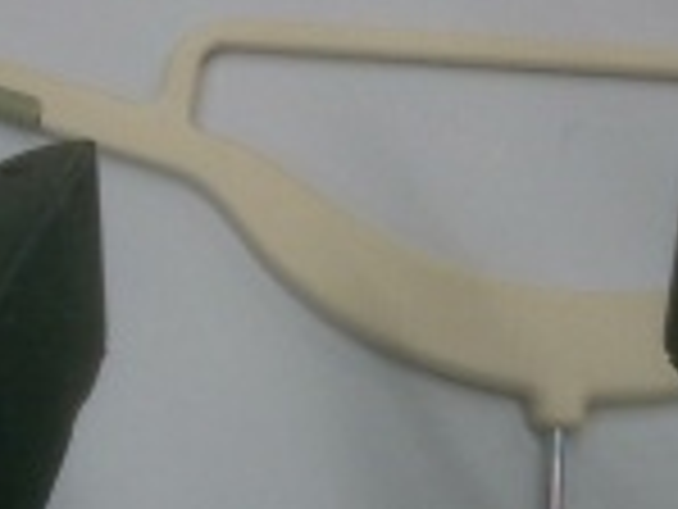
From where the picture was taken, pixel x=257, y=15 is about 20.4 cm away.
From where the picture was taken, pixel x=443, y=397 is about 17.3 cm away.
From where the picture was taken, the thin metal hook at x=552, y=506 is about 16.5 cm away.
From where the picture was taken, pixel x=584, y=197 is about 18.5 cm away.
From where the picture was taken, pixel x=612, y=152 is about 18.8 cm away.
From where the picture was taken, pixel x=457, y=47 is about 19.7 cm away.
